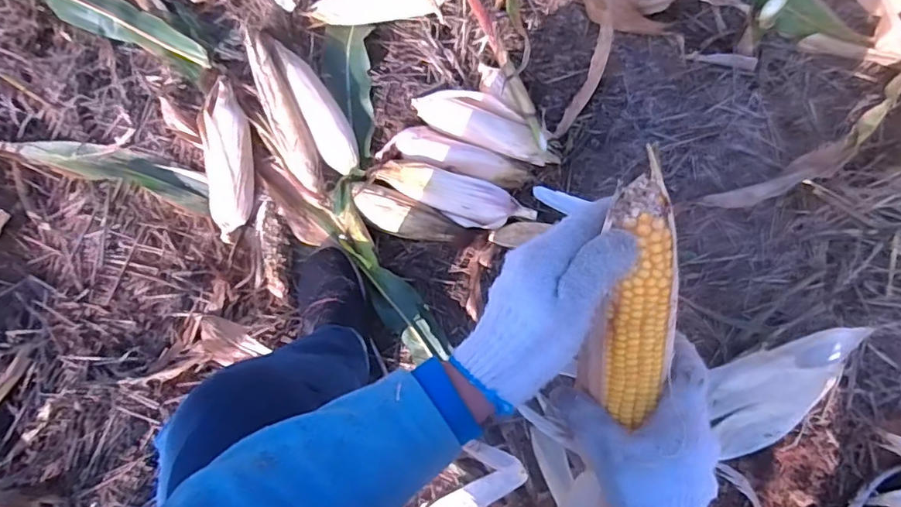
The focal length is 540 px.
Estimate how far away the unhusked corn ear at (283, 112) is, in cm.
85.0
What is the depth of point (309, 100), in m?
0.846
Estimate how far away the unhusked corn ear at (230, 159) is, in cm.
85.3
